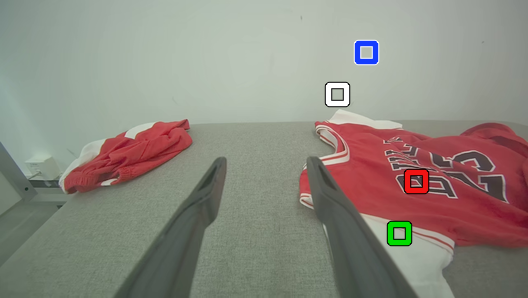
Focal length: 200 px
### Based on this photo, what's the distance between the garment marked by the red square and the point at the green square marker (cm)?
10.1

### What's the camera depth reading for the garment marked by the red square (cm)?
25.6

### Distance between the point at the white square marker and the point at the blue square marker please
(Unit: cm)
14.2

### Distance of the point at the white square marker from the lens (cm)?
63.4

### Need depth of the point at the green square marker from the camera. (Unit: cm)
19.3

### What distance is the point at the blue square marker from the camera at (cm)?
57.6

